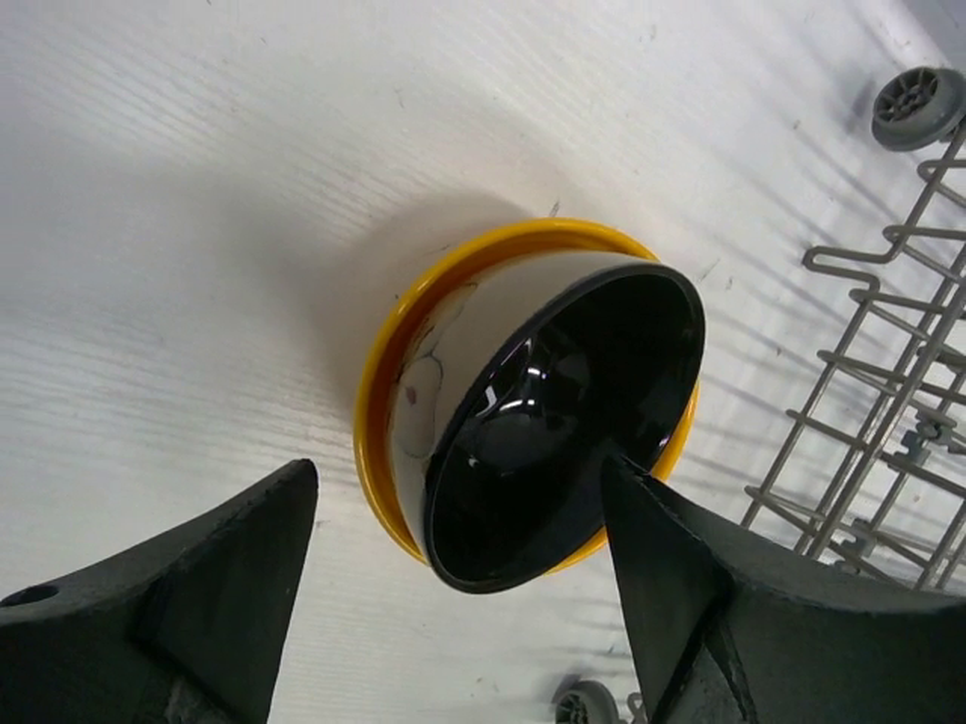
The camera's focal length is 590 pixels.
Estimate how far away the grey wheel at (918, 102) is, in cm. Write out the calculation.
True size ≈ 3.6 cm
Opposite edges: (918, 67), (918, 148)
Size in the image = 148 - 67 = 81 px
Depth = focal length * true size / size in the image = 590 * 3.6 / 81 = 26.2 cm
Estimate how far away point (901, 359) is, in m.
0.330
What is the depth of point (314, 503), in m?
0.146
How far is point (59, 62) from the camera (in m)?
0.155
